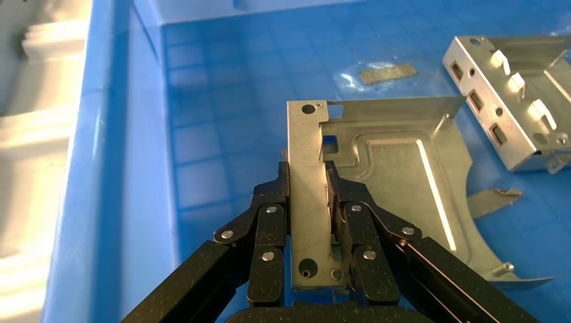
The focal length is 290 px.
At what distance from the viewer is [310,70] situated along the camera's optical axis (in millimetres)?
295

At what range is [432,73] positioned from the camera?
0.969 ft

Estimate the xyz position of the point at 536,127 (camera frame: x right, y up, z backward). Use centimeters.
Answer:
(18.6, 2.8, -21.6)

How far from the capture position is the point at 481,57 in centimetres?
25.5

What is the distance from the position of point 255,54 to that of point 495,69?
0.224 meters

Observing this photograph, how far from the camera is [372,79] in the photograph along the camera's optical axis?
28.8cm

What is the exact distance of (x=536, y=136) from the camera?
0.706 feet

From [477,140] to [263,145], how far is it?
0.602ft

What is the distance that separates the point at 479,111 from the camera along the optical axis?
0.252 meters

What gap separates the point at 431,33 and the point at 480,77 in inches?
4.76

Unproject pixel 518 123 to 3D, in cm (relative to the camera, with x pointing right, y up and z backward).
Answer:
(17.2, 3.1, -21.6)

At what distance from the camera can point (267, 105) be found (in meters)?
0.266

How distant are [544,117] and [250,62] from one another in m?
0.257

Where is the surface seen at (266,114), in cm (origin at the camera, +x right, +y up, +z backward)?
(-1.8, 4.5, -26.1)

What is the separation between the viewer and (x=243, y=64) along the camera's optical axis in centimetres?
30.2

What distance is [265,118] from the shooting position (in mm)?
258

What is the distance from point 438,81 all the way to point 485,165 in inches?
3.93
